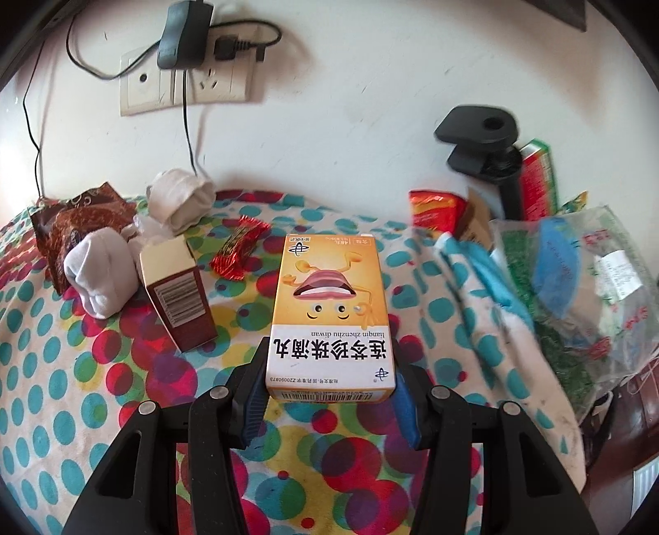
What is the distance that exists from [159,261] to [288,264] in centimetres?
6.6

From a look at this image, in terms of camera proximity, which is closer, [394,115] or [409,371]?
[409,371]

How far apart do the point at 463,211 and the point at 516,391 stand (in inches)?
7.98

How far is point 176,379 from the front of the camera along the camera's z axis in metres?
0.12

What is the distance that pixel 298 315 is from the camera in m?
0.11

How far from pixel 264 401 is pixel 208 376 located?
0.196 ft

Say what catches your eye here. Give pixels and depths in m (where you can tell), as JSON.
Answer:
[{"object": "dotted cloth", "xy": [62, 391]}, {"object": "orange medicine box", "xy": [330, 308], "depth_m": 0.109}, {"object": "red candy", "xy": [237, 251], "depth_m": 0.183}, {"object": "brown carton", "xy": [177, 296], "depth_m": 0.108}]

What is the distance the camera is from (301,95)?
0.645 feet

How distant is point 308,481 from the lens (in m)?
0.10

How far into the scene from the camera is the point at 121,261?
0.426ft

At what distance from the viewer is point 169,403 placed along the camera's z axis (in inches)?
4.36

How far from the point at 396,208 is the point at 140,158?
12.87 inches

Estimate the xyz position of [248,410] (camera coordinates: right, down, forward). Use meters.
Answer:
(-0.026, 0.043, 0.073)

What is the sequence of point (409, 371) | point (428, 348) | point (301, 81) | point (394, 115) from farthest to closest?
point (394, 115)
point (301, 81)
point (428, 348)
point (409, 371)

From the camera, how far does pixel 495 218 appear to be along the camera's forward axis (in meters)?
0.25

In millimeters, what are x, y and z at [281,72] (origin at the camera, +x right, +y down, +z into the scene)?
(-45, -196, 178)

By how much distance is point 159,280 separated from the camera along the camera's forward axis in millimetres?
96
